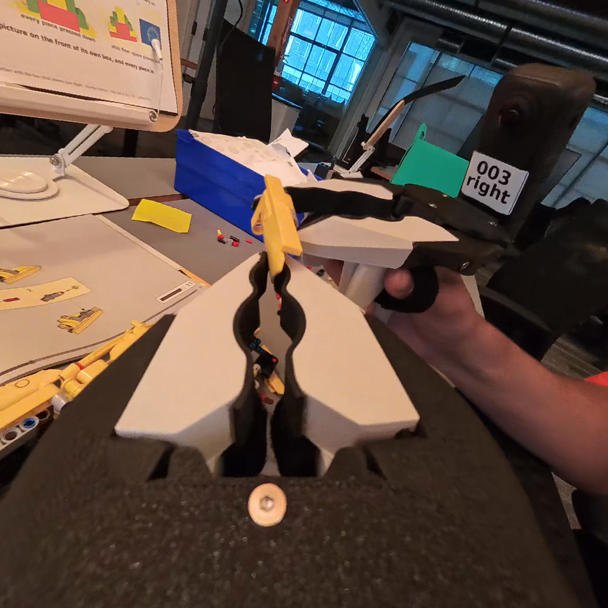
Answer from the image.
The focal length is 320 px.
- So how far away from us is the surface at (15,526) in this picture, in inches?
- 1.9 inches.
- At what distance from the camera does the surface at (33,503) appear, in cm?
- 5.1 centimetres.
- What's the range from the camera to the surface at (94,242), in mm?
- 337 millimetres.
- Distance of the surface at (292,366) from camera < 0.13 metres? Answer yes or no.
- Yes.
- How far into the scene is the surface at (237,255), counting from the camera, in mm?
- 459 millimetres.
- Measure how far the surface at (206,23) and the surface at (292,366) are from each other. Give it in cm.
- 555.3 centimetres.
